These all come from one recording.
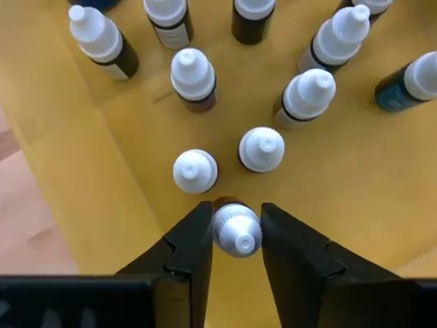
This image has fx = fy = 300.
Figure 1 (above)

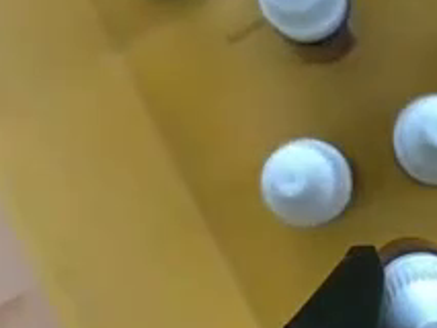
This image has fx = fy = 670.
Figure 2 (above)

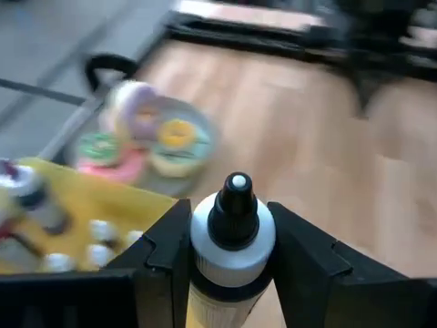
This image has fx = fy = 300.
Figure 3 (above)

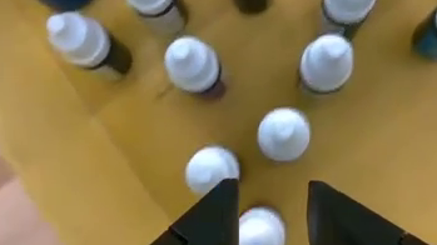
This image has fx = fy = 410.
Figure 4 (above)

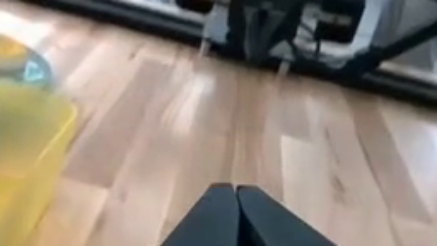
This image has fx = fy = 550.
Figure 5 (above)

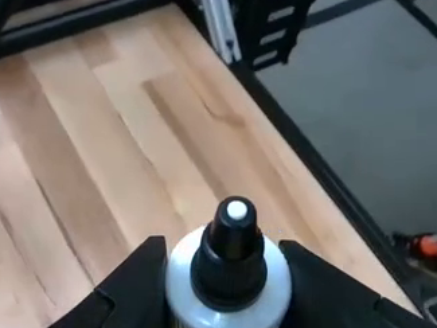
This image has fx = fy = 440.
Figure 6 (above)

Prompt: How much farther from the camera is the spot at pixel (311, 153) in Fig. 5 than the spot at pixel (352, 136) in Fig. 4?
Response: 33.0cm

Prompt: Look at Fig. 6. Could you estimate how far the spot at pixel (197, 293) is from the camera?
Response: approx. 8.2cm

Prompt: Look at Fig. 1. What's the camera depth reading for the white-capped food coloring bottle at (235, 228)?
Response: approx. 9.7cm

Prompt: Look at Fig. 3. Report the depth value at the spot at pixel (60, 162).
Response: approx. 39.3cm

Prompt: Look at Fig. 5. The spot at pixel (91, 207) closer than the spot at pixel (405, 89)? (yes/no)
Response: yes

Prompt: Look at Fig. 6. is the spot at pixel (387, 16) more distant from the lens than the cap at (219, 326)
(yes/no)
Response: yes

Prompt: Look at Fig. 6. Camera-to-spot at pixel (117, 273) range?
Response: approx. 8.1cm

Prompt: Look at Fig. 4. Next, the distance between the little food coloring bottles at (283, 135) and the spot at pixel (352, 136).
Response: approx. 4.8cm

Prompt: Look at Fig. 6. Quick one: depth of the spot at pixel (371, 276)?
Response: approx. 37.3cm

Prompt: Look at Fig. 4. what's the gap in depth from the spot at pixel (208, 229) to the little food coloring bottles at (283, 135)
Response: approx. 5.7cm

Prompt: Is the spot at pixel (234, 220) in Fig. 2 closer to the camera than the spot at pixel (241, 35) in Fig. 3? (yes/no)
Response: yes

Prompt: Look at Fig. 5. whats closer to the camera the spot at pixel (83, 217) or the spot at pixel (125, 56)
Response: the spot at pixel (83, 217)

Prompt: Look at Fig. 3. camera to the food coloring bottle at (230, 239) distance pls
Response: approx. 8.1cm

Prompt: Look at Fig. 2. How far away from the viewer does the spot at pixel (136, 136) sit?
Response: approx. 17.9cm

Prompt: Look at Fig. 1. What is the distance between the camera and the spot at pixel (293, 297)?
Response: approx. 7.6cm

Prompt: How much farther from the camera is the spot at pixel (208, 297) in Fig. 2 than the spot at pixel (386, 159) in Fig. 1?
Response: 2.4cm

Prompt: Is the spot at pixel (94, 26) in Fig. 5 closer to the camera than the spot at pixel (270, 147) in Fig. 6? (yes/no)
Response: no

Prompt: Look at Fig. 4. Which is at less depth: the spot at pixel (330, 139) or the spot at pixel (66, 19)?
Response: the spot at pixel (66, 19)

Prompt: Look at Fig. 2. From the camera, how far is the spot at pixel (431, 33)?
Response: approx. 15.9cm

